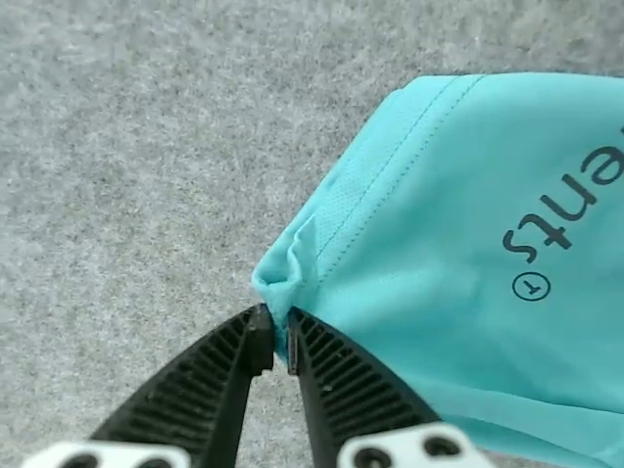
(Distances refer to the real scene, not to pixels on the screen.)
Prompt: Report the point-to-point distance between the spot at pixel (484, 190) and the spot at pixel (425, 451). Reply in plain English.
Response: I get 0.091 metres.

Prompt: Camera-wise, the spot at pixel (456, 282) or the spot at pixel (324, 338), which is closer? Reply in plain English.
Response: Going with the spot at pixel (324, 338).

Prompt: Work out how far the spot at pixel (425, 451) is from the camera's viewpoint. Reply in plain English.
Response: Looks like 0.073 metres.

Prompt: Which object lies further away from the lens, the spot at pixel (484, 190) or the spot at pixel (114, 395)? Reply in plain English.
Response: Looks like the spot at pixel (114, 395).

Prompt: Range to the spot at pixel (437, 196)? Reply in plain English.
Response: The spot at pixel (437, 196) sits about 0.142 metres away.

